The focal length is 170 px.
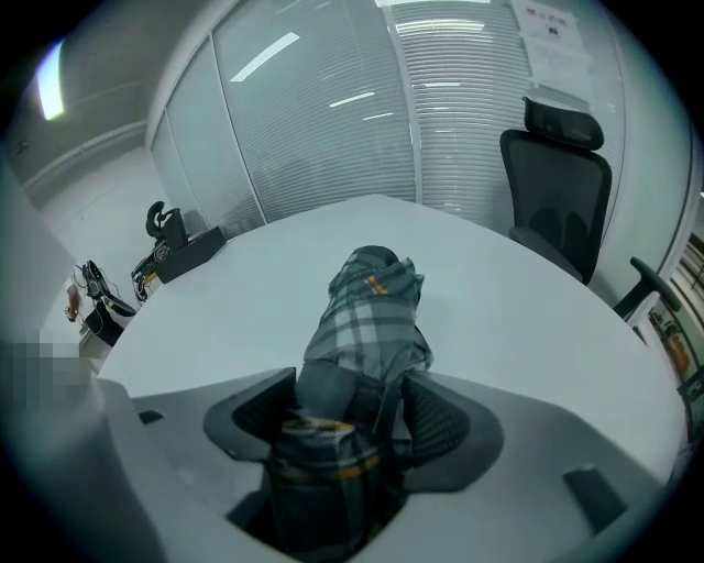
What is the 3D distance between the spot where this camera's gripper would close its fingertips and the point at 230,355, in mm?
127

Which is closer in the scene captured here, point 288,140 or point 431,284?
point 431,284

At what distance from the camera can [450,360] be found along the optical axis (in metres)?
0.107

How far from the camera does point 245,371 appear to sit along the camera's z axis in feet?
0.420

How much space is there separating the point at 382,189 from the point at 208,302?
791mm

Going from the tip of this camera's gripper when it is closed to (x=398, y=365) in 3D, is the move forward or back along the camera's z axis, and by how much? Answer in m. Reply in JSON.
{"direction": "back", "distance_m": 0.019}

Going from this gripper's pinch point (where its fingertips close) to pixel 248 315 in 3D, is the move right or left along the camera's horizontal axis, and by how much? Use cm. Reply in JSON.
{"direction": "left", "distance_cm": 12.7}

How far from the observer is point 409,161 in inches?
23.63

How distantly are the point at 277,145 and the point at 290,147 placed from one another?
0.320 ft

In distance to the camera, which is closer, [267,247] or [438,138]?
[267,247]

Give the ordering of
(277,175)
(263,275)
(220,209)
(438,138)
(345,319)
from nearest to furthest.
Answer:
(345,319), (263,275), (438,138), (277,175), (220,209)

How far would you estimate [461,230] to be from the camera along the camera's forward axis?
0.278 m

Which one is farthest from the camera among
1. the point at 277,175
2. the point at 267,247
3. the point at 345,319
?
the point at 277,175

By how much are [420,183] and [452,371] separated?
30.17 inches

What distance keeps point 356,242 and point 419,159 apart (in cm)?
58.4

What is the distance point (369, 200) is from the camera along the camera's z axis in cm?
59.8

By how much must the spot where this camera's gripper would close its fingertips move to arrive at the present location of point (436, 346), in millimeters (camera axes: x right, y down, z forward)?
(73, -3, 12)

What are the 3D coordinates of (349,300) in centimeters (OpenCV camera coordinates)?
(-0.2, 1.1, 10.0)

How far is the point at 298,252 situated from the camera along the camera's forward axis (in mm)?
321

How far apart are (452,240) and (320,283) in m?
0.228

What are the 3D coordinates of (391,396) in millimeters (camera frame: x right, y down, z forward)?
(22, 64, 82)

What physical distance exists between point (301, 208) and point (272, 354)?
99.5cm

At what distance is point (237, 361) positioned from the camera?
0.136m

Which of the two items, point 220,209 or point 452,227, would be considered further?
point 220,209

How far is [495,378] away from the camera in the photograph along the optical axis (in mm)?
86

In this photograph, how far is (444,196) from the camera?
0.633 m

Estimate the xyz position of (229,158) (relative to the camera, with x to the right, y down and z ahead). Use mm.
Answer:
(-867, -878, 848)
